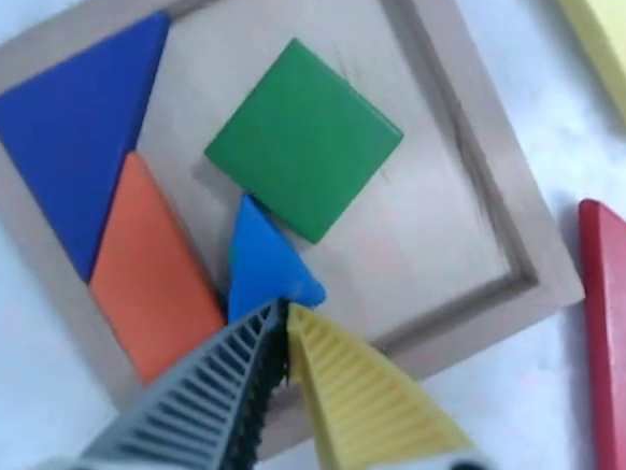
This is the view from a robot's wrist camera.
camera range to point x=504, y=134 (centimeters)	12.1
sensor-to-wooden tray at x=516, y=201 distance (centimeters)	12.3
camera-to-point x=552, y=186 distance (centimeters)	13.2
estimated depth of the small blue triangle at x=261, y=256 (centimeters)	12.0
point x=606, y=456 distance from lens (centimeters)	13.8
